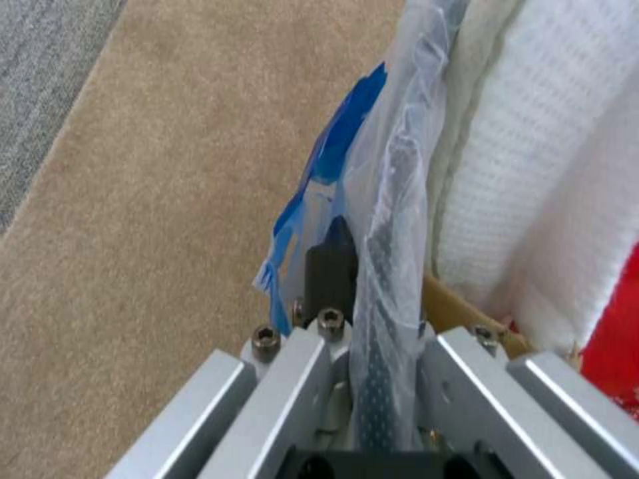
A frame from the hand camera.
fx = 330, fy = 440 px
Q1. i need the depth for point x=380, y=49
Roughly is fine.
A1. Somewhere near 23 inches.

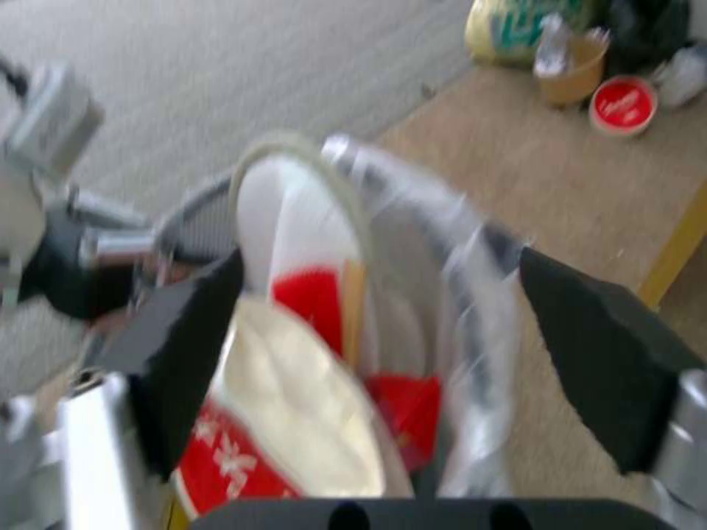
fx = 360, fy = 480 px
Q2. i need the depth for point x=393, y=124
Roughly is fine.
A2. Somewhere near 35 inches.

